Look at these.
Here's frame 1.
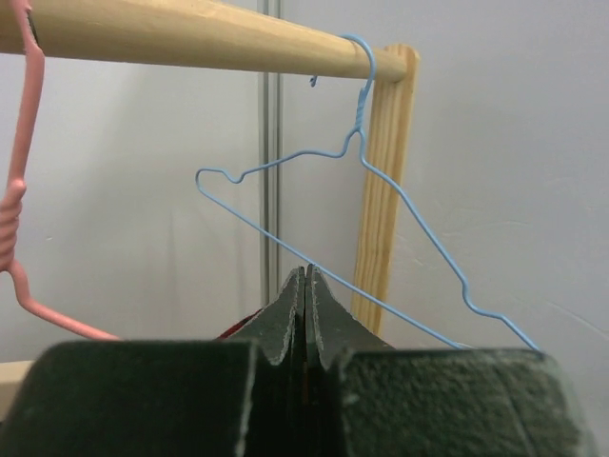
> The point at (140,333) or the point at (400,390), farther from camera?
point at (140,333)
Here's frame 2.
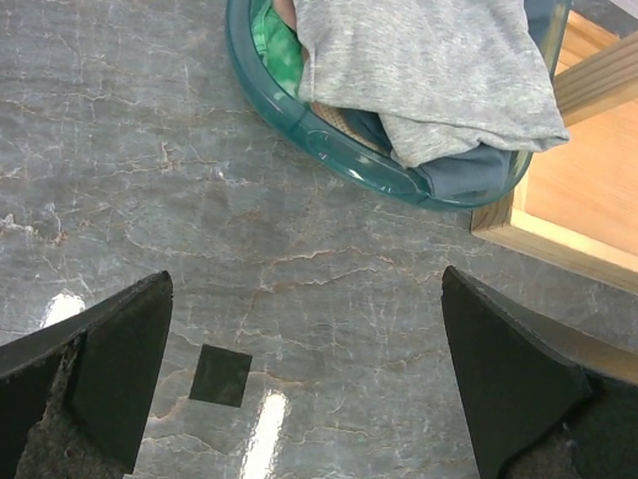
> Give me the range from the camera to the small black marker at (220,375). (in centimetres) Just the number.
34.0
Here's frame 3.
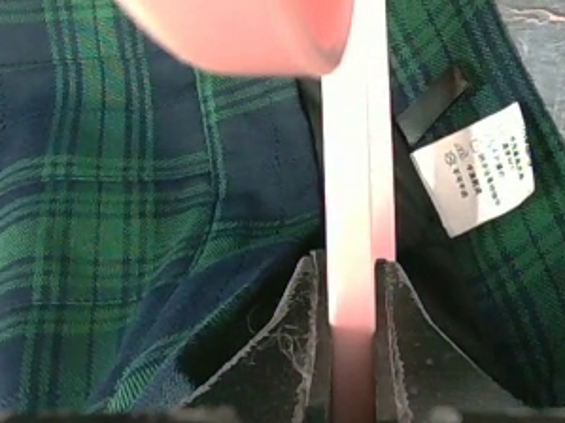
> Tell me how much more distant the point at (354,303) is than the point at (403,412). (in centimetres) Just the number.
3.7
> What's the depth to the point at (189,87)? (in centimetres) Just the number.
28.4
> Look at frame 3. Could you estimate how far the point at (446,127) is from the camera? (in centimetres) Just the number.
22.8
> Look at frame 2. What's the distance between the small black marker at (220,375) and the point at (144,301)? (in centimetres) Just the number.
23.0
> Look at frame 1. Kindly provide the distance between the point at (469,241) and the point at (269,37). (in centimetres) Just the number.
43.9
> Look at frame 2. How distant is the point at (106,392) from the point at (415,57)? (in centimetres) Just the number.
28.4
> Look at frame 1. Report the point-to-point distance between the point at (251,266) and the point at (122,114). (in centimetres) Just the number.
35.8
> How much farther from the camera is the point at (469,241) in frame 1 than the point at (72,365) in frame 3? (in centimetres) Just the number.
28.2
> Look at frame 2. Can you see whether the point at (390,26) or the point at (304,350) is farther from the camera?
point at (304,350)
